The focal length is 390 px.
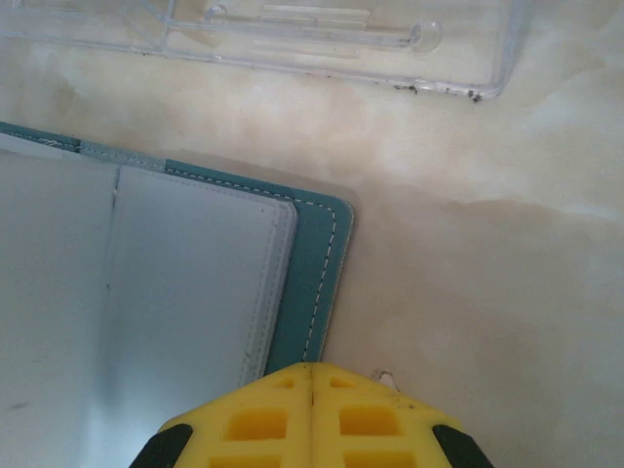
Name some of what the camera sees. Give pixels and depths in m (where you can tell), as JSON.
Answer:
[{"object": "clear tray", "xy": [322, 39]}, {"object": "bench", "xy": [487, 244], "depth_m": 0.081}]

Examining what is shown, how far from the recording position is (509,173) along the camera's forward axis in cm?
8.0

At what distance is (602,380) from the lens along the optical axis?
0.072 meters

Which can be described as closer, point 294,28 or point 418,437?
point 418,437

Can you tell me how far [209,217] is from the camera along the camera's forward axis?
9.8cm

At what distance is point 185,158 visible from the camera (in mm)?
115

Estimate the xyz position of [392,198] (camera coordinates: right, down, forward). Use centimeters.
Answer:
(1.9, -0.9, 8.9)

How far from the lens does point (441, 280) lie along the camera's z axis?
0.085 m

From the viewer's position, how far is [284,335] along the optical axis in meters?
0.094

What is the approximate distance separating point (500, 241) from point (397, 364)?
3.6 centimetres

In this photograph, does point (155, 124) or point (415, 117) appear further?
point (155, 124)

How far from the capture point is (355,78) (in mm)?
94

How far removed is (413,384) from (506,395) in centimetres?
1.9

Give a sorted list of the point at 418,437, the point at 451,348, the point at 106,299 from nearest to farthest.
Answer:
the point at 418,437
the point at 451,348
the point at 106,299

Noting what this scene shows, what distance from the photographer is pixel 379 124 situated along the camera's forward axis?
3.58 inches

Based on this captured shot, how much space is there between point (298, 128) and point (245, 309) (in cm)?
4.8

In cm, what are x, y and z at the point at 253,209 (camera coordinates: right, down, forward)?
(-1.4, -0.7, 9.3)

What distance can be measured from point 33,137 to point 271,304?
12.2 centimetres
